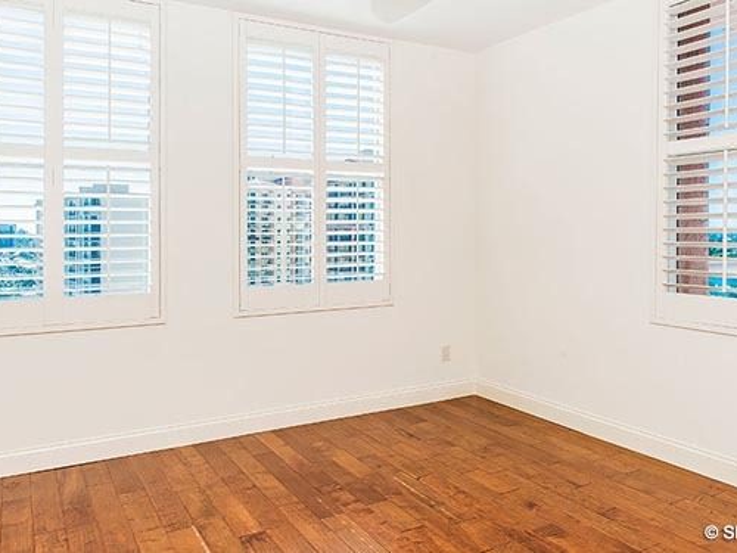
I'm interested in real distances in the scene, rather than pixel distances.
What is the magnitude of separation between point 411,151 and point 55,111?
2.19 metres

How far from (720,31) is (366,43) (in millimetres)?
2014

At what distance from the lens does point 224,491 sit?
3002 millimetres

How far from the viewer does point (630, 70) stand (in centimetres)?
353

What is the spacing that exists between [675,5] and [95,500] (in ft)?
11.9

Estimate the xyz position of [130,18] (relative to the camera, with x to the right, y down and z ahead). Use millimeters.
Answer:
(-1248, -1352, 3407)

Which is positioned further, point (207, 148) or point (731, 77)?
point (207, 148)

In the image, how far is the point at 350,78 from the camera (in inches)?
162

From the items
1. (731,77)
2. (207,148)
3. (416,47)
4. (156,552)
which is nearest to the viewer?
(156,552)

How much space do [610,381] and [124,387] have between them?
2687 millimetres

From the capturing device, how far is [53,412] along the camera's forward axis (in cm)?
331

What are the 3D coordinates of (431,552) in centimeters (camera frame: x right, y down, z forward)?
(23, 102, 243)

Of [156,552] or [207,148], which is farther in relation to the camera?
[207,148]

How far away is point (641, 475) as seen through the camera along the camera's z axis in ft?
10.4

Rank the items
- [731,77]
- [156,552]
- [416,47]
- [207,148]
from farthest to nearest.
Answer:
[416,47] > [207,148] > [731,77] > [156,552]

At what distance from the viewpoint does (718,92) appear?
310 cm

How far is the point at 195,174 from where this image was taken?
3.64 m

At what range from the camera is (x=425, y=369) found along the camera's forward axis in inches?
179

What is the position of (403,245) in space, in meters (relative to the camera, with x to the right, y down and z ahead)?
(0.23, -0.21, 4.39)

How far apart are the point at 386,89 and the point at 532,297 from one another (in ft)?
5.43

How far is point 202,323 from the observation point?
3695mm

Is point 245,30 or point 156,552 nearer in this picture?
point 156,552

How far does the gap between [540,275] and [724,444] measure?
1468 mm
